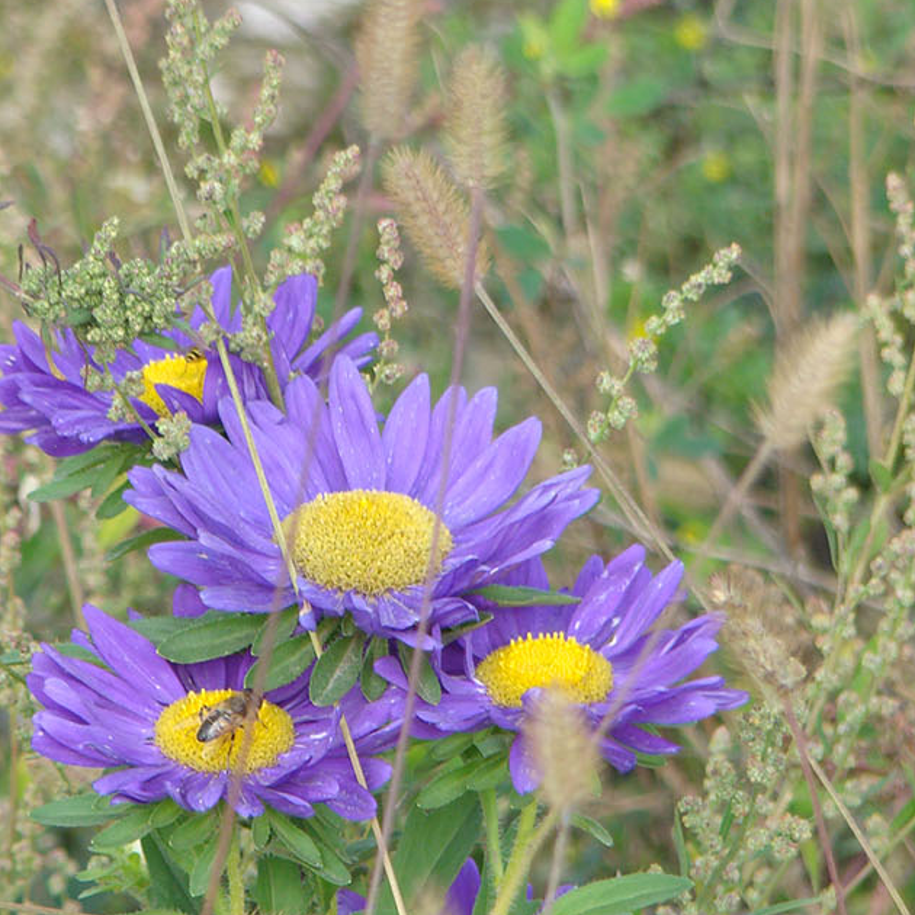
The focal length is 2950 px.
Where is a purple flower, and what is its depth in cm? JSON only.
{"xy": [359, 504], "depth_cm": 47.1}
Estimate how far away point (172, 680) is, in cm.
48.4
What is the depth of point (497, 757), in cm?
46.6
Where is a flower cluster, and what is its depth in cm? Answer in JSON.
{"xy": [344, 590], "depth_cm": 46.0}
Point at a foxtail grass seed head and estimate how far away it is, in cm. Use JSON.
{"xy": [391, 37], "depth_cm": 50.4}
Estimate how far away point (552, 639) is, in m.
0.47
